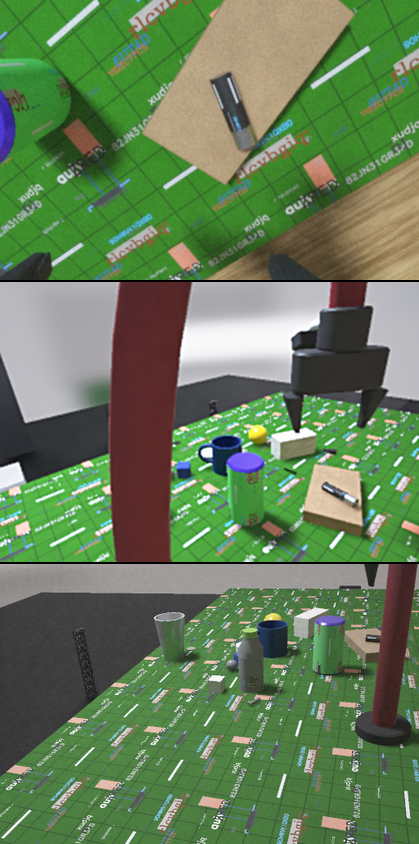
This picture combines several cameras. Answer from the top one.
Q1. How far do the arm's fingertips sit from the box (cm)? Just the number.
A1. 19.7

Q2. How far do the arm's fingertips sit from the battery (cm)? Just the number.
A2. 16.1

